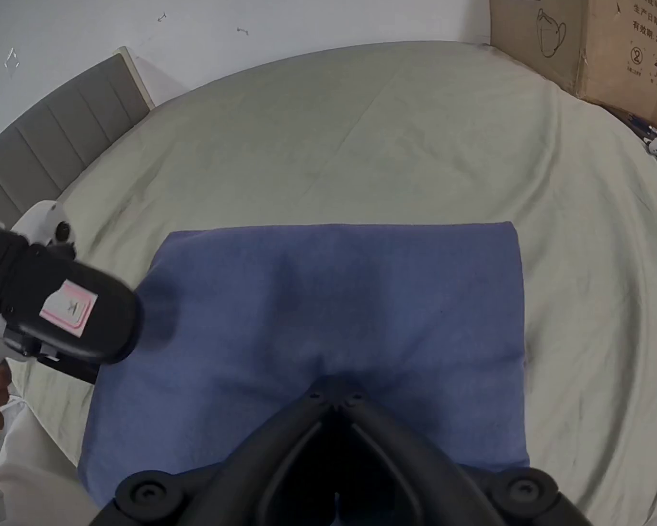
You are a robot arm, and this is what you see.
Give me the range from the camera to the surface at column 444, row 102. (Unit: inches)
I'd say 12.4 inches.
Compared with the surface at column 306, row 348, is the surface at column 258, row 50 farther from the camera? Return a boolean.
True
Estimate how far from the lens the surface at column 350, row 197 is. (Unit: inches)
It's about 8.6 inches away.
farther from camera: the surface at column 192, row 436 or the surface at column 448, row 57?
the surface at column 448, row 57
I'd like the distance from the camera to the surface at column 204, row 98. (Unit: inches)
Around 26.7 inches.
